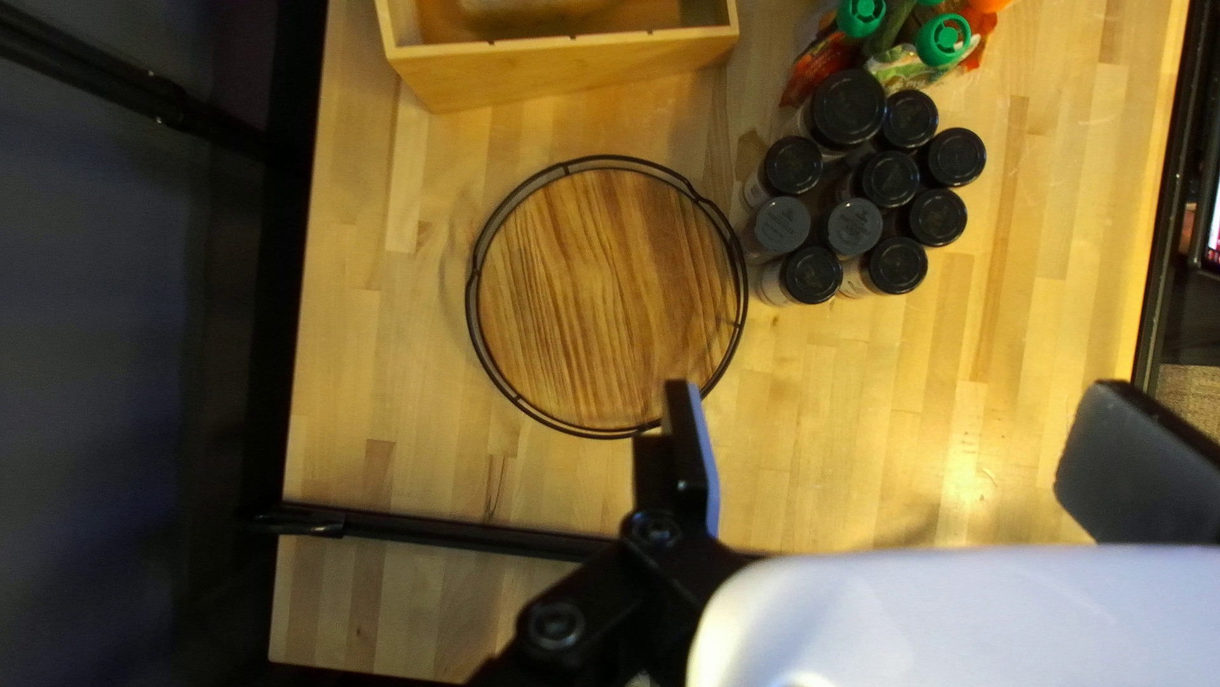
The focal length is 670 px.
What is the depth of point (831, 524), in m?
0.618
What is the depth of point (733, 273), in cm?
58.3
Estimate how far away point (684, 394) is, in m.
0.136
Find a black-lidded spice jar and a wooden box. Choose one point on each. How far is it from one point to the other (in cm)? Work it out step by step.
Black-lidded spice jar: pixel (802, 275), depth ≈ 50.0 cm
Wooden box: pixel (476, 60), depth ≈ 50.6 cm
Gap across the image ≈ 29.5 cm
Depth gap = 50.6 - 50.0 = 0.6 cm
Straight-line distance = √(gap across the image² + depth gap²) = √(29.5² + 0.6²) = 29.5 cm
